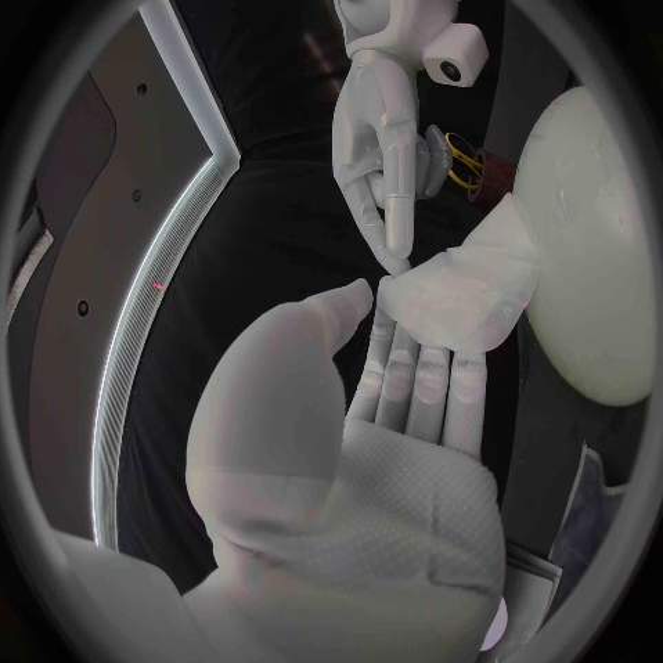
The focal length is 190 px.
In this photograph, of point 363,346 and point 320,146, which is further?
point 320,146

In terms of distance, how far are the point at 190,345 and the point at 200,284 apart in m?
0.289

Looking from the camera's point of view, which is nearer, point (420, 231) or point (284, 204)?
point (420, 231)

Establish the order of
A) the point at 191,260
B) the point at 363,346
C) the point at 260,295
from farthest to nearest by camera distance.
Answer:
the point at 191,260 → the point at 260,295 → the point at 363,346

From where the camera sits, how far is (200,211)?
1.061 m

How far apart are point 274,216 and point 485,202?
0.923 m

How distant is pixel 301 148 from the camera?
996 mm

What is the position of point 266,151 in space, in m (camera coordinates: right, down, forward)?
(-0.479, -1.064, 1.106)

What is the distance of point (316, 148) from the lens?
960 millimetres

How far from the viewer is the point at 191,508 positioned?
58.3 centimetres

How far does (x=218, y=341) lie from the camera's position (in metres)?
0.771

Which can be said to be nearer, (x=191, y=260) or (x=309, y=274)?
(x=309, y=274)

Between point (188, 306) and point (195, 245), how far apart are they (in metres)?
0.394

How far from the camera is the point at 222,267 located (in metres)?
0.895

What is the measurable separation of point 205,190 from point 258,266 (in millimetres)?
842

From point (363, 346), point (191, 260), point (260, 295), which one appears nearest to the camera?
point (363, 346)

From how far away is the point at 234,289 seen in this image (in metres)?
0.826

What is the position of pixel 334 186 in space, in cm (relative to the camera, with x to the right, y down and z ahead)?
(1.4, -59.6, 86.0)

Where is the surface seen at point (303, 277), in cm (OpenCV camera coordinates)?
(-11.2, -17.5, 74.9)

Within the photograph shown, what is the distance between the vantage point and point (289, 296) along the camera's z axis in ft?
2.403

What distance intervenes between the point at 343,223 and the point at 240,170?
3.500 ft

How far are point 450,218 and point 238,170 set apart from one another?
1.481m

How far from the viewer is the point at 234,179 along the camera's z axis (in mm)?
1155
